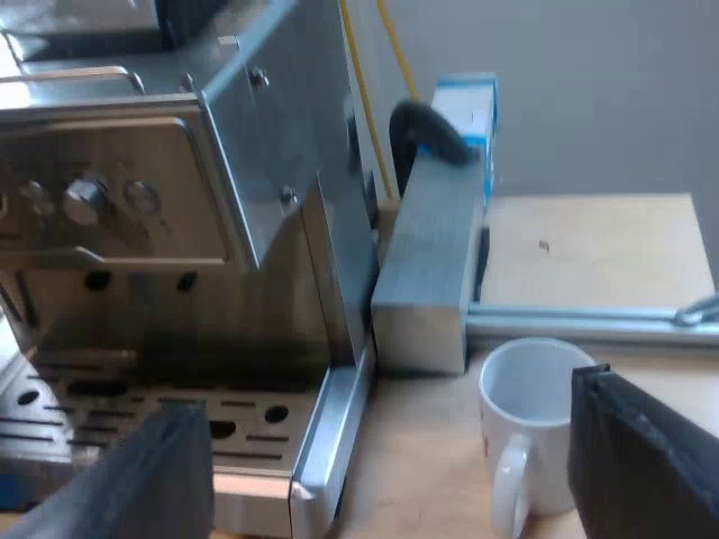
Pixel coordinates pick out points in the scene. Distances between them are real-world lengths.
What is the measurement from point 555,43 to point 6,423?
0.948 metres

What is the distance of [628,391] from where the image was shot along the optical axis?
0.320 ft

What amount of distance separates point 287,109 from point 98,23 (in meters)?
0.117

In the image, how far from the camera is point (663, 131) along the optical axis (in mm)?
1134

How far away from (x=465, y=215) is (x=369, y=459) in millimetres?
262

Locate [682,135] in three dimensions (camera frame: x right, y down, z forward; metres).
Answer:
(0.510, -0.239, 1.130)

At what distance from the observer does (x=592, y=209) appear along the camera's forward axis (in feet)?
2.605

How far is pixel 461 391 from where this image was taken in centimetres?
59.7

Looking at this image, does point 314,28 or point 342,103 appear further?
point 342,103

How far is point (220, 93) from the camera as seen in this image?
0.337m

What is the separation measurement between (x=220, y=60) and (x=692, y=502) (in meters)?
0.336

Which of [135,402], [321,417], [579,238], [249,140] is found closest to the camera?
[249,140]

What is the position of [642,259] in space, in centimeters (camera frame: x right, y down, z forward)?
(27.9, -2.2, 70.8)

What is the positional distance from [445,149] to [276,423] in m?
0.394

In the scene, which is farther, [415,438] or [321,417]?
[415,438]

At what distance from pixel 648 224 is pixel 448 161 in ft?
0.749

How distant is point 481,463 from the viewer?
0.536 metres

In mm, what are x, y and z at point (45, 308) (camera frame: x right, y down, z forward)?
(-280, 23, 599)

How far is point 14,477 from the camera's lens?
0.526 metres

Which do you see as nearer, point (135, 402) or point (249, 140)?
point (249, 140)

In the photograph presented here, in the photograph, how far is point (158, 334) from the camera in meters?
0.590

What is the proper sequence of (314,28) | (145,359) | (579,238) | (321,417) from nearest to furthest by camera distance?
(314,28), (321,417), (145,359), (579,238)

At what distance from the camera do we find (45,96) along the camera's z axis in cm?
35.5
